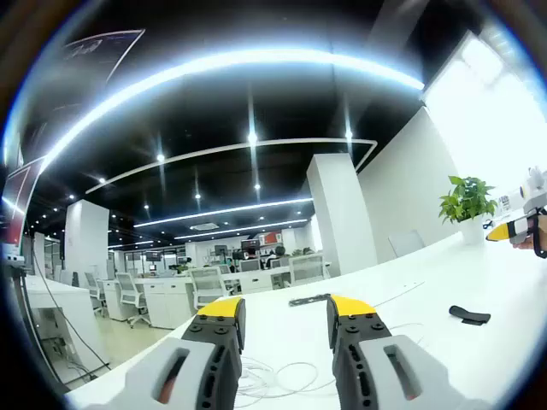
**Does the gap between the lens and pixel (267, 75) exceed 4.1 ft?**
Yes

**Compared with pixel (261, 273), is pixel (214, 253) closer to the camera?**
No

**What's the depth of pixel (186, 101) in this frame? Use feet.**
5.7 ft

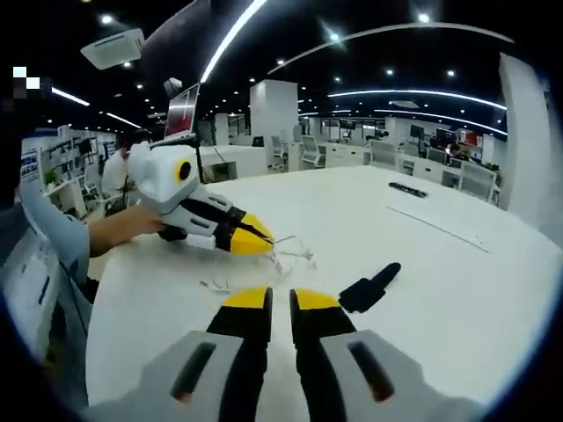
**Does the gap between the lens and pixel (410, 204) exceed 0.7 ft?**
Yes

**Compared with pixel (220, 332), is pixel (319, 214) closer to the camera?**
No

**What's the depth of pixel (308, 153) in this frame? Use feet.**
11.4 ft

